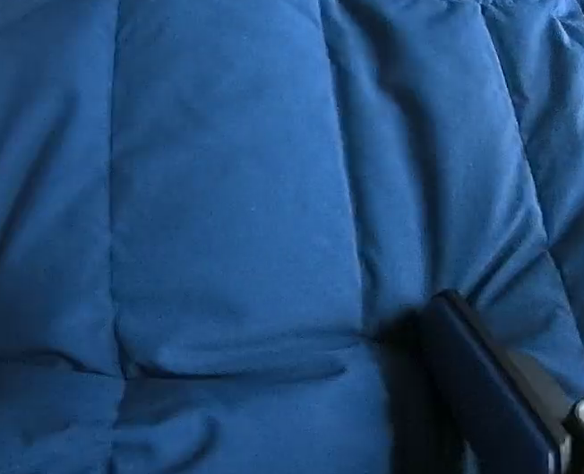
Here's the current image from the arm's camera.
real distance point (155, 473) to point (247, 371) = 25 mm
lens-to-point (155, 473) distance = 86 mm
point (315, 232) depth = 108 mm
point (248, 262) distance to camera = 103 mm
point (97, 233) distance from viewpoint = 101 mm
